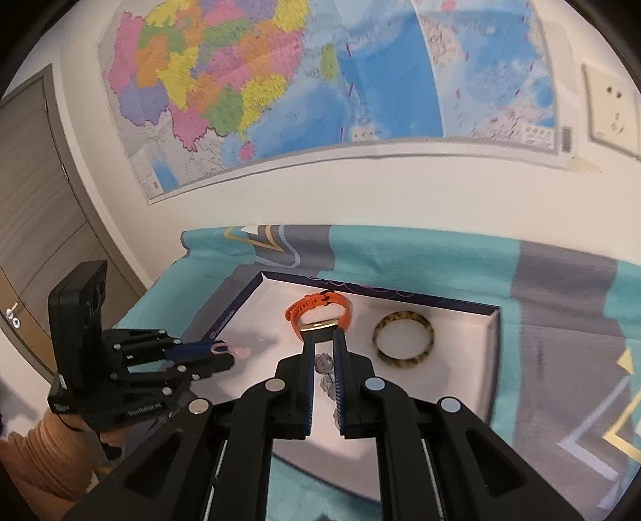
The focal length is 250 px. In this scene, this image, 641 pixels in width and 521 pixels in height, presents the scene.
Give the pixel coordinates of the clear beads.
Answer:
(325, 367)

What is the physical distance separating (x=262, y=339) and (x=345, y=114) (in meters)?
0.278

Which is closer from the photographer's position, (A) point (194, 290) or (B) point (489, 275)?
(B) point (489, 275)

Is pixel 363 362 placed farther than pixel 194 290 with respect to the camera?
No

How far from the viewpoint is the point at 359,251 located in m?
0.329

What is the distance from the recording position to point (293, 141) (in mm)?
285

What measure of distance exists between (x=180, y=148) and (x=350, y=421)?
1.726 ft

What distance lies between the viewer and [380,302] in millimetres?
256

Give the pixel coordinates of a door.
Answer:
(36, 209)

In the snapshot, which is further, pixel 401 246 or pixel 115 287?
pixel 115 287

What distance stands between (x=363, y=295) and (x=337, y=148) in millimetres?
177

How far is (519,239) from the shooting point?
22.0 cm

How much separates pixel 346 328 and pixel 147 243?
99.4cm

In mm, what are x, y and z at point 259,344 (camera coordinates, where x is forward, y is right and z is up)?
(271, -73, -78)

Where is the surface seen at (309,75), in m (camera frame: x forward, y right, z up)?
(0.210, -0.014, 0.230)

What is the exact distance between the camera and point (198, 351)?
0.642ft

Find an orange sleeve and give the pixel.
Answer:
[36,453]

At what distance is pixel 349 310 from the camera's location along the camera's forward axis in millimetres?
266

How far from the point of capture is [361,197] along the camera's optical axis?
11.76 inches

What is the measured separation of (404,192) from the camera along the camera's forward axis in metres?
0.267
